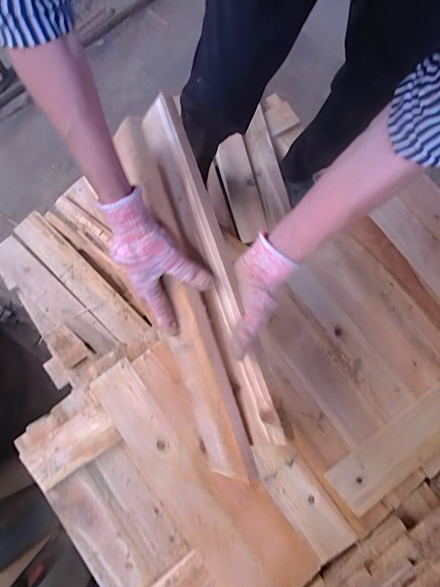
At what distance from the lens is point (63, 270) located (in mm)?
951

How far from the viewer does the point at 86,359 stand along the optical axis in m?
0.936

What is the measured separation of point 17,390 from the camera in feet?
3.912

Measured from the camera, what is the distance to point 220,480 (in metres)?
0.617

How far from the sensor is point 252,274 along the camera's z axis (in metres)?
0.432

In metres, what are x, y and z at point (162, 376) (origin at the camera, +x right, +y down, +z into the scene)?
(-0.105, 0.154, 0.650)

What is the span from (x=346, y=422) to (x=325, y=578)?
0.252 m

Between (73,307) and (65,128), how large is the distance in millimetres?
664

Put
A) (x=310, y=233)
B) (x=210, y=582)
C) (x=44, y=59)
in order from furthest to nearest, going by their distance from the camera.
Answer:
(x=210, y=582), (x=310, y=233), (x=44, y=59)

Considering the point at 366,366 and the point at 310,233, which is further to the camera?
the point at 366,366

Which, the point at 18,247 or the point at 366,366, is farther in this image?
the point at 18,247

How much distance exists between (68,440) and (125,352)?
0.182 meters

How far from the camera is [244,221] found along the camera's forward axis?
99.6 centimetres

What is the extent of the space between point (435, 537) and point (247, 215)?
79.1 cm

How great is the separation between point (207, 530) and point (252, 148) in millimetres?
928

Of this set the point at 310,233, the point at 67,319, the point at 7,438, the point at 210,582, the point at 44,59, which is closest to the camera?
the point at 44,59

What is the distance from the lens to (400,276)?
0.709 meters

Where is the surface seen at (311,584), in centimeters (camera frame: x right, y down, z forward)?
(15.4, 48.9, 59.4)

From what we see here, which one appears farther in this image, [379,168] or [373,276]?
[373,276]

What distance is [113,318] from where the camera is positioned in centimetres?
93.4

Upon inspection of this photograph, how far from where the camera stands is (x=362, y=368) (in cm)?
66.8

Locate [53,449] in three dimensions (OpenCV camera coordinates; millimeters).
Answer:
(-298, 280, 634)

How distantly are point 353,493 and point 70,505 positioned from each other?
1.626 ft
